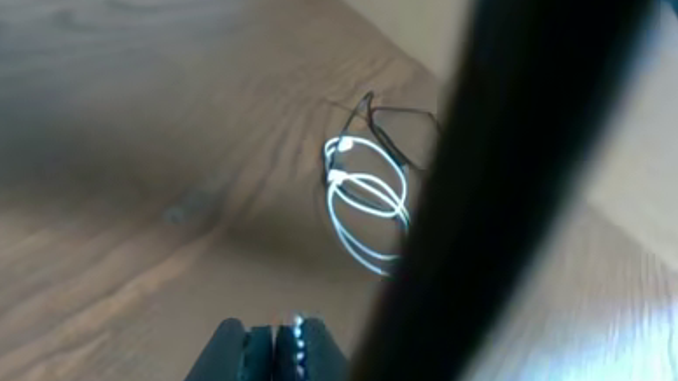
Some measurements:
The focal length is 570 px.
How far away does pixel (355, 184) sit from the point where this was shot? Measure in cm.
60.5 cm
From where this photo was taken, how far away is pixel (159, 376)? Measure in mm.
364 mm
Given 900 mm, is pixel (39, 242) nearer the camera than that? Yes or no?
yes
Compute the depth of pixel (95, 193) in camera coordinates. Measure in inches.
16.6 in
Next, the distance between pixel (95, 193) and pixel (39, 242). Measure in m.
0.062 m
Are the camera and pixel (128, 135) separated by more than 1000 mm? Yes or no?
no
